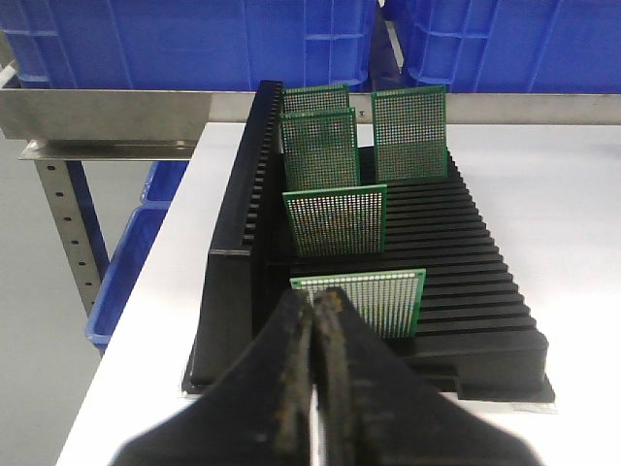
**How far off is the spot at pixel (103,72) from whoever took this picture?**
approximately 21.6 inches

**Estimate how far the spot at pixel (514,361) lies from the spot at pixel (291,296) in the physical scene.**
approximately 7.5 inches

**From the camera's viewpoint, is the black slotted rack near (486,291) closer in than the spot at pixel (263,123)? (Y/N)**
Y

**Straight-line distance, the black slotted rack near (486,291) to the spot at pixel (263,123)?**
approximately 7.5 inches

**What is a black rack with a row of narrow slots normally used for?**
Holding thin boards upright and apart.

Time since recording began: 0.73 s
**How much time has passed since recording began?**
0.73 s have passed since recording began.

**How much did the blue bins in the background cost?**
Can't tell from the photo.

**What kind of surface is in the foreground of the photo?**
It is a plain white tabletop.

